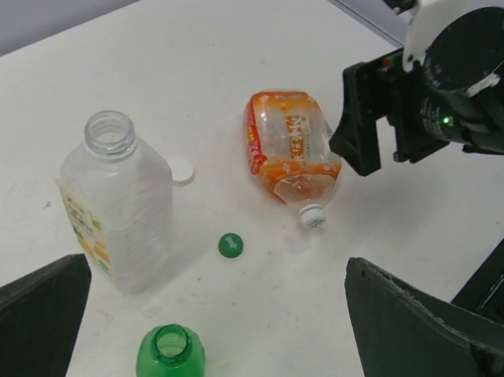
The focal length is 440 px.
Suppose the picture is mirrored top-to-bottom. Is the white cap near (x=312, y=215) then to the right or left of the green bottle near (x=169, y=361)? Right
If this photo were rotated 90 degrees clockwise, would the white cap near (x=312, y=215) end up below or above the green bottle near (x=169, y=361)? Below
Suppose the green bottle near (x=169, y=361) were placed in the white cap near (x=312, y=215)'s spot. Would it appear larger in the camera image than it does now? No
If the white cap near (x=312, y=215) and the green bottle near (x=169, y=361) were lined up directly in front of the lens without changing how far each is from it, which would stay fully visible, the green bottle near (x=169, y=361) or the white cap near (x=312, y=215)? The green bottle
